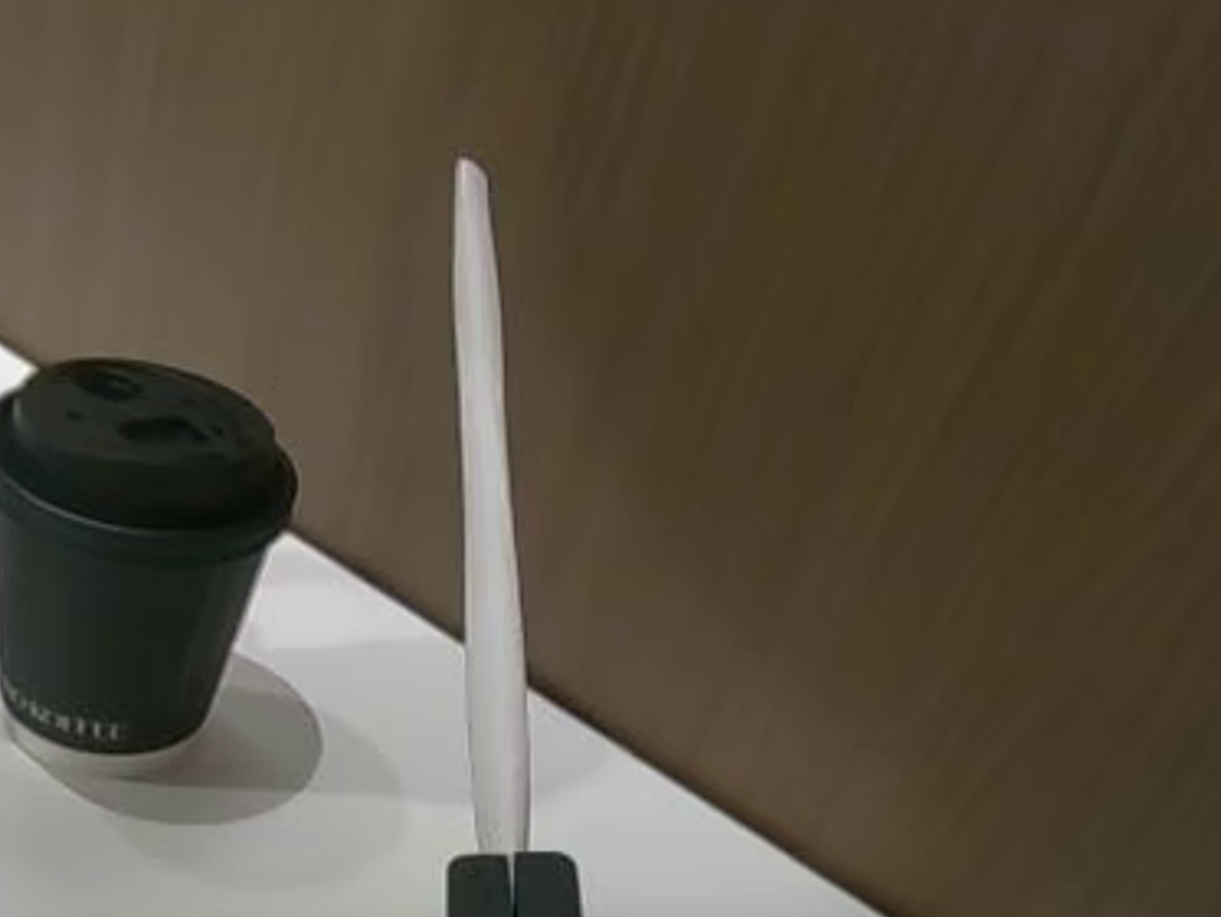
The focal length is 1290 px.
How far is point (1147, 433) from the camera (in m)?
0.341
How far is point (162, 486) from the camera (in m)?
0.332
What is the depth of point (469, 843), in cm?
40.4
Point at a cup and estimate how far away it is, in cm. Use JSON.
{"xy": [142, 489], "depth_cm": 33.1}
